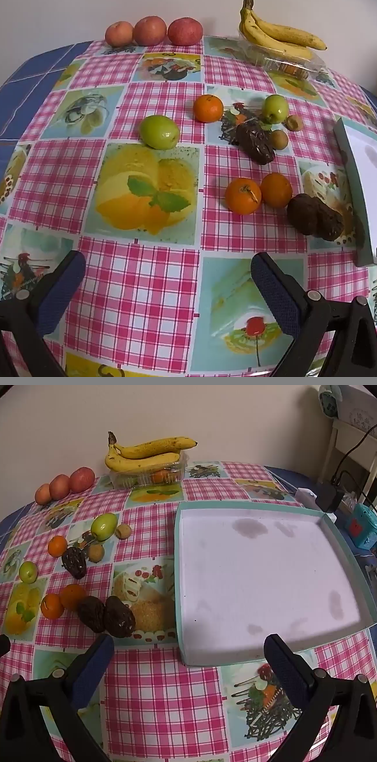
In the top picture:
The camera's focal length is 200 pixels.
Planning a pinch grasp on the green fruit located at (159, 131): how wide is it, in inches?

1.8 in.

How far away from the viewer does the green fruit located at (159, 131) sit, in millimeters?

201 mm.

